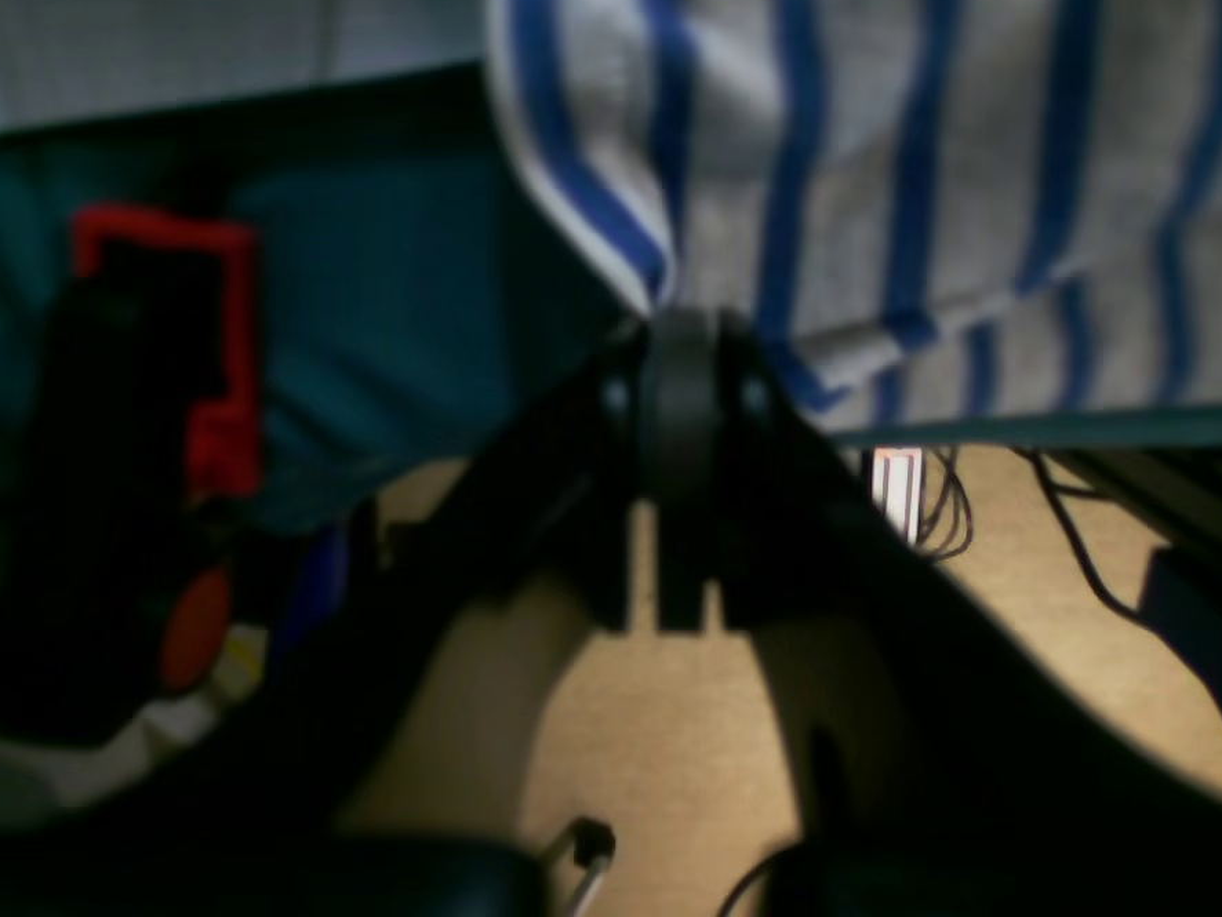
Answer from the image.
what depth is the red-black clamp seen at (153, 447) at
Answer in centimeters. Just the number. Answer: 13.2
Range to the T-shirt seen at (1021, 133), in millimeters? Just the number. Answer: 133
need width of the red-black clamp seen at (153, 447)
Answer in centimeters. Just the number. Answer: 4.4
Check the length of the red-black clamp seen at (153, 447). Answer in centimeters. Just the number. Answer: 9.5
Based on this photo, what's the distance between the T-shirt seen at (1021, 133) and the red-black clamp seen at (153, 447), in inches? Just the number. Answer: 6.5
